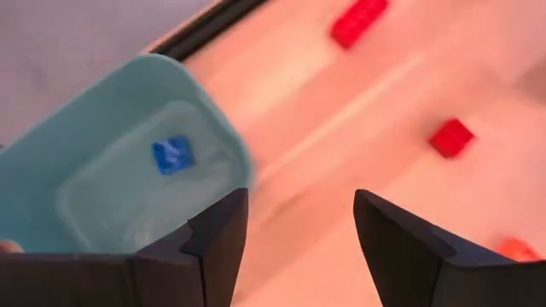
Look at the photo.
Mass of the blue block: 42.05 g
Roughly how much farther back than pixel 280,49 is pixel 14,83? Approx. 30.8 inches
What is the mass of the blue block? The blue block has a mass of 42.05 g.
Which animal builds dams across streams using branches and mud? The beaver
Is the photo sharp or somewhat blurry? The photo is somewhat blurry.
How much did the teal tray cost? The photo doesn't show what the tray cost, so I can't tell.
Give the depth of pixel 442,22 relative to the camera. Approx. 12.4 inches
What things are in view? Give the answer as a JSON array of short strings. ["teal tray", "blue block", "red blocks", "wooden surface", "black gripper fingers"]
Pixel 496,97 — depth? Approx. 12.1 inches
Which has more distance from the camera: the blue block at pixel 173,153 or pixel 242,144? The blue block at pixel 173,153
